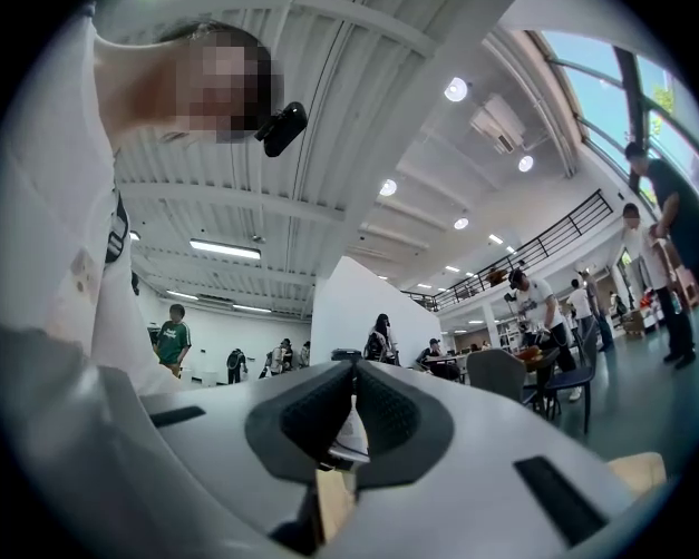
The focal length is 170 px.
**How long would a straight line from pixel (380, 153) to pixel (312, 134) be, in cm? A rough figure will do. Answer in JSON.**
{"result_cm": 69}

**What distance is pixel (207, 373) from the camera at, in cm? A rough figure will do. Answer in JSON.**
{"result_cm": 377}

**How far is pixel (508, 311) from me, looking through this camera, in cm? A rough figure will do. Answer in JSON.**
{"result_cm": 435}

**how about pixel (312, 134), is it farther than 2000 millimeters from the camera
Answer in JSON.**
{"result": false}

